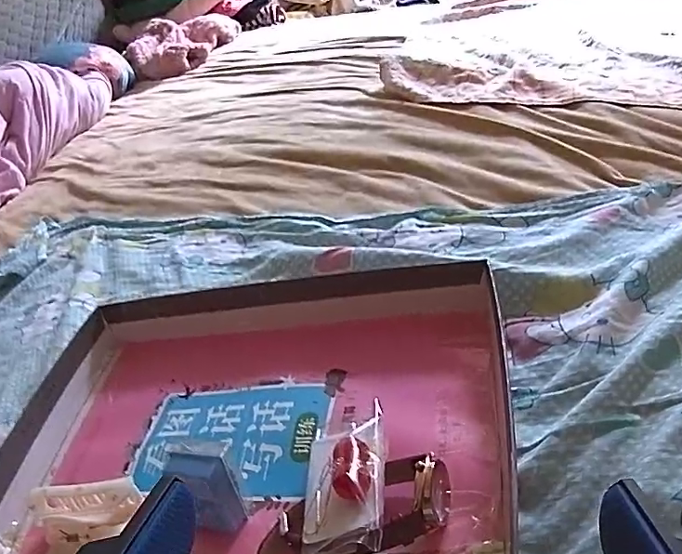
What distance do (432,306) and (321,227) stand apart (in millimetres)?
182

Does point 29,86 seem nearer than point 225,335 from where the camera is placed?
No

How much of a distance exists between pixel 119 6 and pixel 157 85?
911mm

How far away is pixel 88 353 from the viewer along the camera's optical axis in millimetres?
409

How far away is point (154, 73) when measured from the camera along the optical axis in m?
1.503

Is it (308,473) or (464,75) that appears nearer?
(308,473)

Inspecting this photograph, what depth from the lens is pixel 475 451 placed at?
279mm

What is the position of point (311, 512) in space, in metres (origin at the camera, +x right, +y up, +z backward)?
(-0.015, -0.106, -0.243)

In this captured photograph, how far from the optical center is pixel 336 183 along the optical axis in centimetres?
61.1

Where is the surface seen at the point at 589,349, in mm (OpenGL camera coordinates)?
(141, -40, -301)

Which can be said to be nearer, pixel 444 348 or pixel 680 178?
pixel 444 348

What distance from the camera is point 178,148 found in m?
0.862

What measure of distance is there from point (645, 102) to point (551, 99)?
122 millimetres

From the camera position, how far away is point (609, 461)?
247mm

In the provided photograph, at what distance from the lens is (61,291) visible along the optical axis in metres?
0.565

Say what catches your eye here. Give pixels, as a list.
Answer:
- clear bag (352, 468)

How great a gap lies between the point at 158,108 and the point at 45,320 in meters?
0.803

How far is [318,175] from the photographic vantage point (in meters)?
0.641
